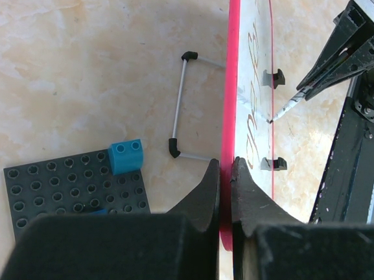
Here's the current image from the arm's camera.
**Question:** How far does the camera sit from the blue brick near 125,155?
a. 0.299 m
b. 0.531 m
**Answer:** a. 0.299 m

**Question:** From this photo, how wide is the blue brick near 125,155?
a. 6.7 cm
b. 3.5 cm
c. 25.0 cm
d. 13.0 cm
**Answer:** b. 3.5 cm

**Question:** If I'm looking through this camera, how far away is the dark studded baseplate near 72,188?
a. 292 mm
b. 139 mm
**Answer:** a. 292 mm

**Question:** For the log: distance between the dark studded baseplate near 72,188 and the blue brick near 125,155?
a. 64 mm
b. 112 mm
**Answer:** a. 64 mm

